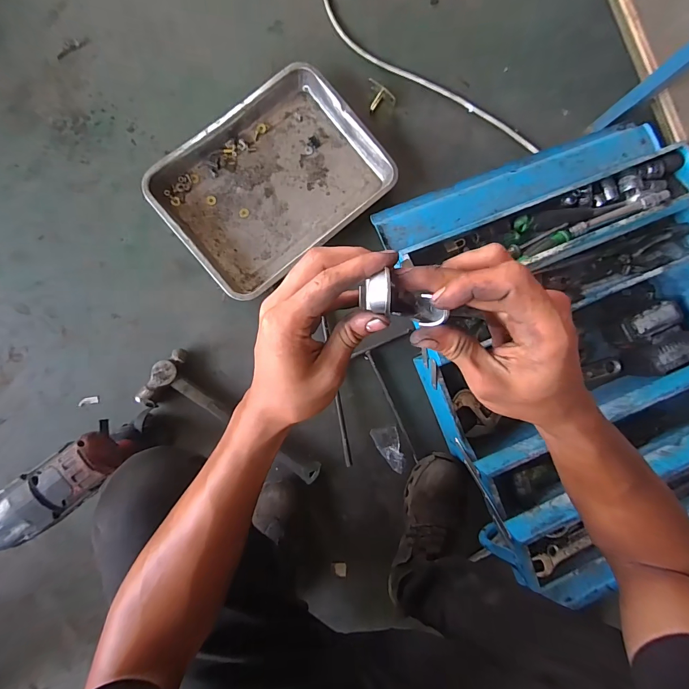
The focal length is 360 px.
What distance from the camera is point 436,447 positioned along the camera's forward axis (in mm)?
697

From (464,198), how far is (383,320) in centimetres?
45.9

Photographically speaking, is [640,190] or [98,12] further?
[98,12]

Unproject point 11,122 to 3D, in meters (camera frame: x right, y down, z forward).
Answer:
(-0.590, -0.393, 0.646)

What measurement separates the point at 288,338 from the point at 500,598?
1.386ft

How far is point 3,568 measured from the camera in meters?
0.607

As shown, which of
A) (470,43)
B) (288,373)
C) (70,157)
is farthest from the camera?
(470,43)

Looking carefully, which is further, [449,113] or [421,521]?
[449,113]

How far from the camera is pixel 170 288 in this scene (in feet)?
2.188

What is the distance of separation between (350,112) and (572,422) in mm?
652

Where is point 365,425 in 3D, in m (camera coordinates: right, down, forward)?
(0.040, 0.154, 0.695)

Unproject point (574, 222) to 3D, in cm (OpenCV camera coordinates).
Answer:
(36.3, -19.3, 57.6)

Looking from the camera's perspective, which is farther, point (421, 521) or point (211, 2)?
point (211, 2)

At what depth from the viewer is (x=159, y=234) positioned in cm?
67.2

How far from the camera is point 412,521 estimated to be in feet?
2.087

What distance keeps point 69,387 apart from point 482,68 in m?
0.982

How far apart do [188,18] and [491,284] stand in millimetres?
851

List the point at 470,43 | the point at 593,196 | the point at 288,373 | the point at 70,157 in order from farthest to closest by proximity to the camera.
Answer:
the point at 470,43
the point at 70,157
the point at 593,196
the point at 288,373

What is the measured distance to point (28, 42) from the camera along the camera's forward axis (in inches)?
25.13

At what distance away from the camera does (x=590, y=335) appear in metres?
0.725

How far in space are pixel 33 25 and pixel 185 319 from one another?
1.886 ft

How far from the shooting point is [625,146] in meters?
0.635

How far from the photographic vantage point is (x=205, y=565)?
0.282 metres
